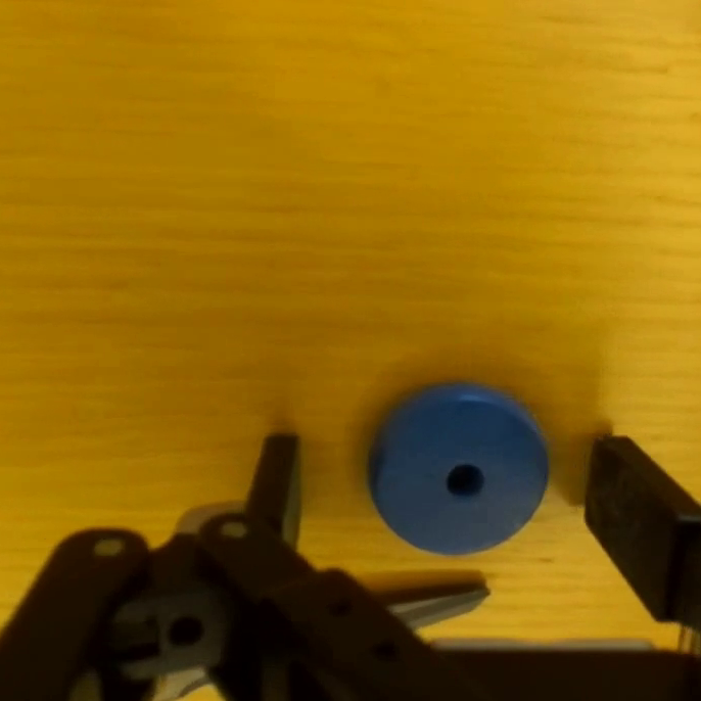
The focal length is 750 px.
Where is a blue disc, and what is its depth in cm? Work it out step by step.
Position in the image: (461, 520)
Opposite edges: (368, 469), (548, 469)
Size in the image = 548 − 368 = 180 px
True size ≈ 3.7 cm
Depth = focal length × true size / size in the image = 750 × 3.7 / 180 = 15.4 cm
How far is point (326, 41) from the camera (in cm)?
13.5
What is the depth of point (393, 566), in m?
0.173
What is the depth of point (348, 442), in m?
0.162
